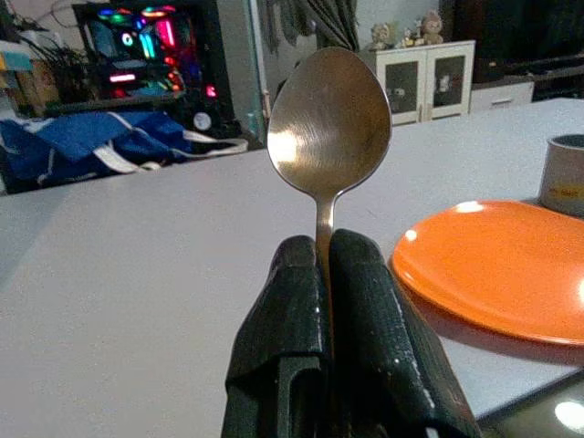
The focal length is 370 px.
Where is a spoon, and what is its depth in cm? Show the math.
Pixel: (329, 131)
Edges: (267, 148), (359, 183)
Size in pixels = √((359 − 267)² + (183 − 148)²) = 98 px
True size ≈ 3.4 cm
Depth = focal length × true size ÷ size in pixels = 370 × 3.4 ÷ 98 = 12.8 cm
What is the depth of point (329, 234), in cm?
10.6
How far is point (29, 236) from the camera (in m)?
0.51
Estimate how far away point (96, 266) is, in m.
0.41
